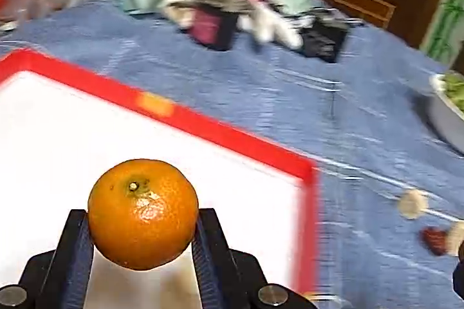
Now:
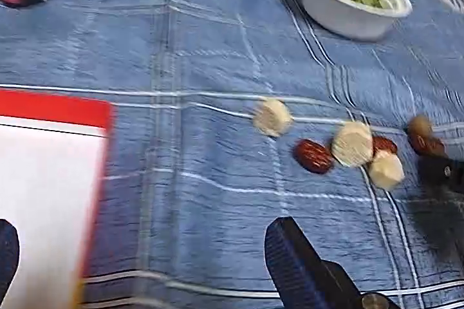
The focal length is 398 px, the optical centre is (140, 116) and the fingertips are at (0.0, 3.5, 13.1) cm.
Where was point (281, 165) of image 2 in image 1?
[413, 242]
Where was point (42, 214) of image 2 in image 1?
[256, 239]
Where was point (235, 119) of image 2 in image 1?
[383, 199]
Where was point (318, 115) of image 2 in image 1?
[440, 211]
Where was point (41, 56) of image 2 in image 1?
[235, 100]
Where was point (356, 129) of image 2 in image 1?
out of view
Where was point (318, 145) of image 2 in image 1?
[438, 234]
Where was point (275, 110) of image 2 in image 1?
[417, 199]
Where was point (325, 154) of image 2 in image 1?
[442, 242]
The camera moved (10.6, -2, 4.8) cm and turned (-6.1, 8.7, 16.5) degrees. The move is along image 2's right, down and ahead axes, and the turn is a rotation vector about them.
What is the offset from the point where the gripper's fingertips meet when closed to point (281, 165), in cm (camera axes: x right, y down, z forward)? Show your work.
Same point in image 1: (413, 242)
Lens distortion: too large to triangulate
Estimated depth ≈ 25.3 cm
Right of the camera ≈ 9.4 cm
Down from the camera ≈ 3.3 cm
From the fingertips = (right, down, depth) - fingertips = (9.4, 3.3, 25.3) - (0.0, 3.5, 13.1) = (9.4, -0.2, 12.2) cm
Would the fingertips close on that exact spot? no
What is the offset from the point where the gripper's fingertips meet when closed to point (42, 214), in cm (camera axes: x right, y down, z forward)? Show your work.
Same point in image 1: (256, 239)
Lens distortion: too large to triangulate
Estimated depth ≈ 21.1 cm
Right of the camera ≈ -5.5 cm
Down from the camera ≈ 5.4 cm
From the fingertips = (right, down, depth) - fingertips = (-5.5, 5.4, 21.1) - (0.0, 3.5, 13.1) = (-5.5, 1.9, 8.0) cm
Would the fingertips close on that exact spot? no
